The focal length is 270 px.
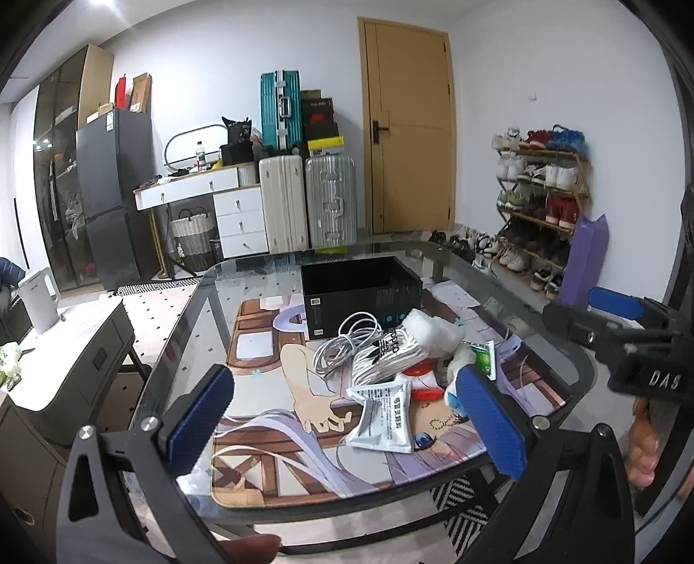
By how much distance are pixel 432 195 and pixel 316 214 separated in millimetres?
1267

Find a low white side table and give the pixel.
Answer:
(73, 342)

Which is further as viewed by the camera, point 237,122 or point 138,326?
point 237,122

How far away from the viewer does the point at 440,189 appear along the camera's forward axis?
237.7 centimetres

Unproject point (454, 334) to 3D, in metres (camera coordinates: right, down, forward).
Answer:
(0.121, 0.050, 0.277)

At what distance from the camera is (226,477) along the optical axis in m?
0.185

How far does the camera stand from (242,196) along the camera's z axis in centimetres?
164.6

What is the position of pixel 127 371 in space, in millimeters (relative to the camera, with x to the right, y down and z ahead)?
(-943, 354, 821)

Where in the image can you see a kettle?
[39,299]

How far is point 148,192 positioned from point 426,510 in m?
2.241

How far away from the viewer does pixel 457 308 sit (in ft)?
1.470

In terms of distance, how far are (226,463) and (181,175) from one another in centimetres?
198.1

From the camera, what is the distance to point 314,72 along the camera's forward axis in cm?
168.0

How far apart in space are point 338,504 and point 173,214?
8.138ft

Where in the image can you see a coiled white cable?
(342, 347)

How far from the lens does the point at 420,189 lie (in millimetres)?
2343

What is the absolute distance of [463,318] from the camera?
42.1cm

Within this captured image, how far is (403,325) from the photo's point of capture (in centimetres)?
27.7

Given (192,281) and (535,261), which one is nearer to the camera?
(535,261)

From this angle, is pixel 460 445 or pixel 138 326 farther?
pixel 138 326
